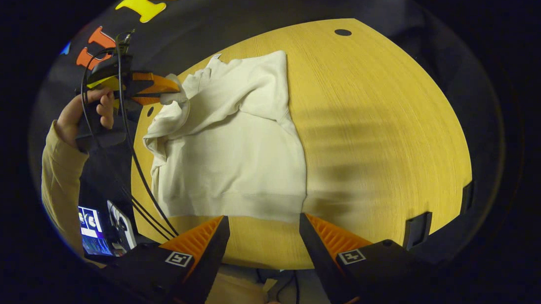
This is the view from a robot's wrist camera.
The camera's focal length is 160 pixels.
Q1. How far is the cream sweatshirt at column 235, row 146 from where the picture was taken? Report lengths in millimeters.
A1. It's 322 millimeters away.

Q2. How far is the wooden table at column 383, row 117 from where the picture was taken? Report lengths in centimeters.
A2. Close to 23.2 centimeters.

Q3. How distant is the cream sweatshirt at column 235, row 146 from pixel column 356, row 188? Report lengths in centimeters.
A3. roughly 24.8 centimeters

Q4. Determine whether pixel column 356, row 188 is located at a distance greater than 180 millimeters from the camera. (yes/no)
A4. yes

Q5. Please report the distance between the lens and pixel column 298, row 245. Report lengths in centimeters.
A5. About 23.5 centimeters.

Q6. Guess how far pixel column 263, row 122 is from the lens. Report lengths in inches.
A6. 12.4 inches.

